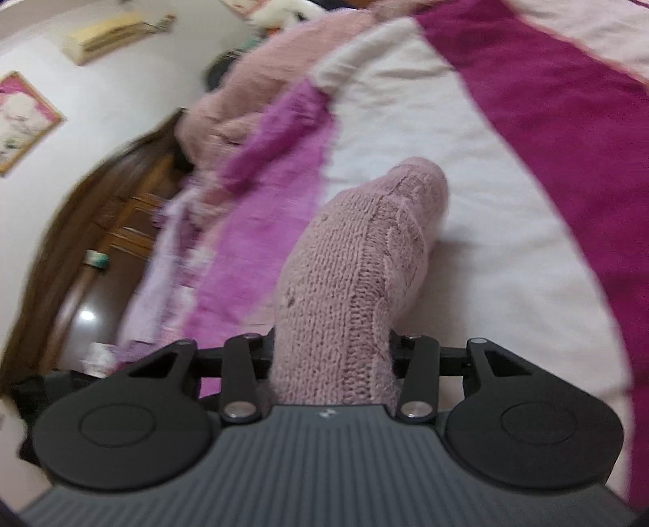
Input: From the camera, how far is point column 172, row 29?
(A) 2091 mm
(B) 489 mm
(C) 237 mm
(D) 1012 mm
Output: A
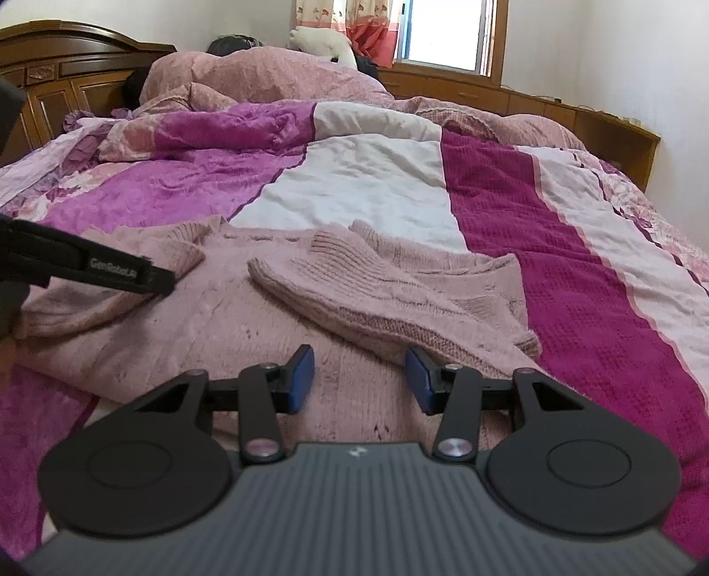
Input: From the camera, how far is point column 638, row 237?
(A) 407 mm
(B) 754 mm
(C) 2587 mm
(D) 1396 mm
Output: A
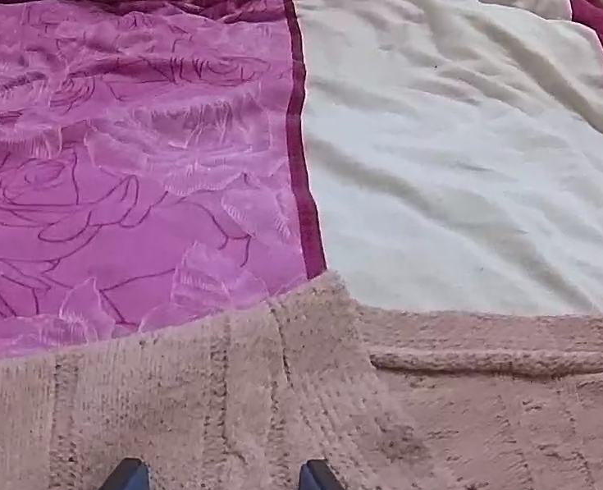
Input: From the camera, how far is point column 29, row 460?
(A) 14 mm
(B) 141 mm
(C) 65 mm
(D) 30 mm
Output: B
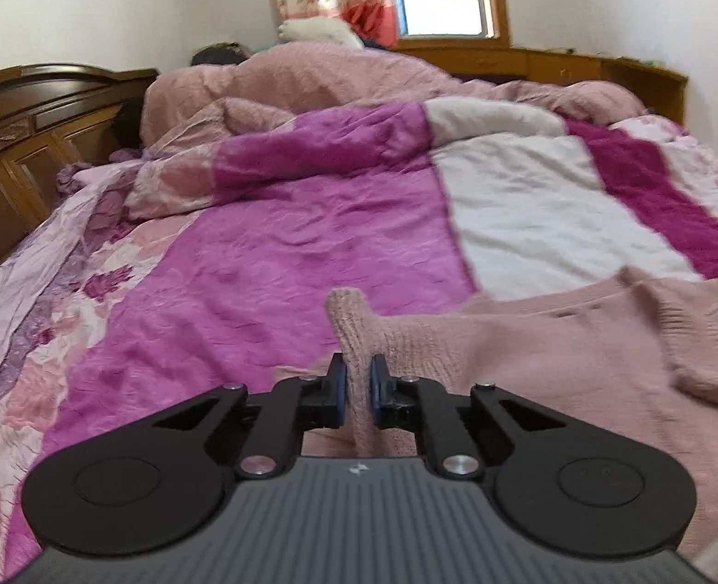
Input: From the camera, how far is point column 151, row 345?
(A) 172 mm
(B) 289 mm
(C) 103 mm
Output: B
